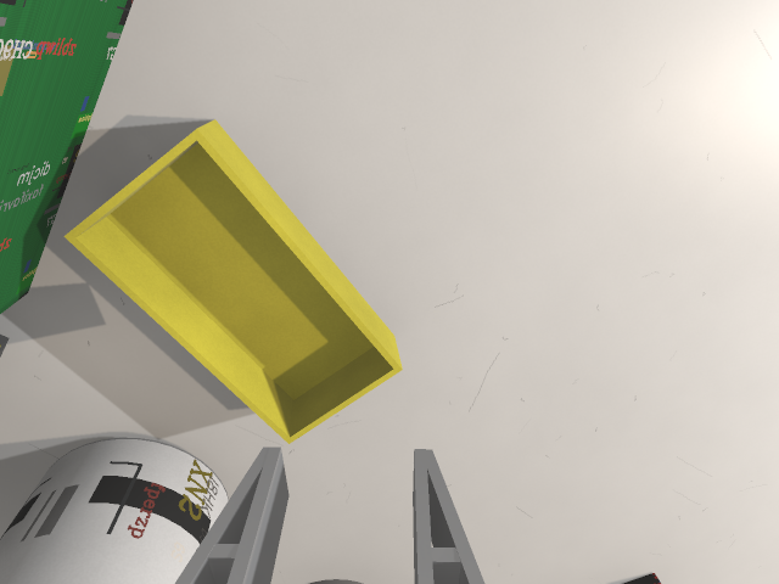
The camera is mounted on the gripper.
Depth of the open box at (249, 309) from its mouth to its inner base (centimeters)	2.1
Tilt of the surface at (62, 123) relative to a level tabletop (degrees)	90
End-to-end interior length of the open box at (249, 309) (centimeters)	9.2
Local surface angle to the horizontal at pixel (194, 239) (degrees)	0
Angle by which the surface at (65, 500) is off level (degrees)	90
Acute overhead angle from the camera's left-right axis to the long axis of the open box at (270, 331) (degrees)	55
